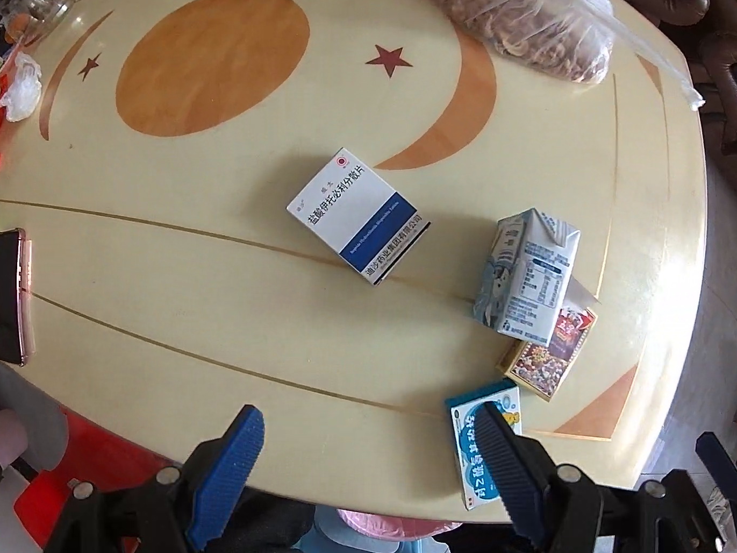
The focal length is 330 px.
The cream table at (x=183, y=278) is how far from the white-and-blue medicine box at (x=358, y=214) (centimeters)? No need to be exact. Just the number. 15
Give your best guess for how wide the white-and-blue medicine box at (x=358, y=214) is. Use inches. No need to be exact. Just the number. 2
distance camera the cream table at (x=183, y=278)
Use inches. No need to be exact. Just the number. 9
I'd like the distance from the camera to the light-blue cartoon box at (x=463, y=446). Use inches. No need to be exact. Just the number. 10
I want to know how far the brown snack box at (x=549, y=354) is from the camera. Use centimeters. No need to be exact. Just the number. 24
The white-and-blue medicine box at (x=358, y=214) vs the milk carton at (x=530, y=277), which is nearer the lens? milk carton
